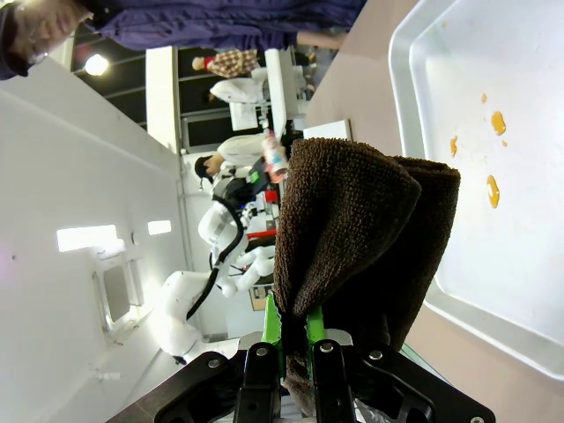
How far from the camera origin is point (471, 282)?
311 mm

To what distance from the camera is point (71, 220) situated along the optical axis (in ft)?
7.176

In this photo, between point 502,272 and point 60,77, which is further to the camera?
point 60,77

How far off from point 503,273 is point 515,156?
113 mm

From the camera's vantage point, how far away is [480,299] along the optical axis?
29.3cm

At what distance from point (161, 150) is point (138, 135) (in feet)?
2.977

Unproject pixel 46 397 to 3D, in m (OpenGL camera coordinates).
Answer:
(-1.465, -1.122, -1.373)

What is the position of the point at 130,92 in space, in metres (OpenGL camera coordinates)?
(-2.586, 2.131, -4.802)

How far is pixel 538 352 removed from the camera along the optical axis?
0.603 ft

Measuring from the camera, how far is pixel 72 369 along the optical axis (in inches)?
69.43

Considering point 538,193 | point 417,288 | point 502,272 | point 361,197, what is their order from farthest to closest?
point 502,272 > point 538,193 > point 417,288 > point 361,197

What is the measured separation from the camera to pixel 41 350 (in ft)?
4.913

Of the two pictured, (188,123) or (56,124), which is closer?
(56,124)

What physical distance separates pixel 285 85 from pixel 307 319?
1.957 meters

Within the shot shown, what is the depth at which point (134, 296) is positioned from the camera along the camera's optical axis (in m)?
3.160

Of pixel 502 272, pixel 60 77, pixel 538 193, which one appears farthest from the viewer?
pixel 60 77

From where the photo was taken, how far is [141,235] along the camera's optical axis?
3667 millimetres

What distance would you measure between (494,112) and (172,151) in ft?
17.836

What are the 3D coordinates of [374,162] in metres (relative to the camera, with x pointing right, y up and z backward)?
(0.031, 0.019, -0.105)

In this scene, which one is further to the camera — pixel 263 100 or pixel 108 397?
pixel 263 100

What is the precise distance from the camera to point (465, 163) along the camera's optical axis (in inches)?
11.96

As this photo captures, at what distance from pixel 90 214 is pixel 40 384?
5.142 ft

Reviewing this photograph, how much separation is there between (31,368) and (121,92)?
4.762 metres
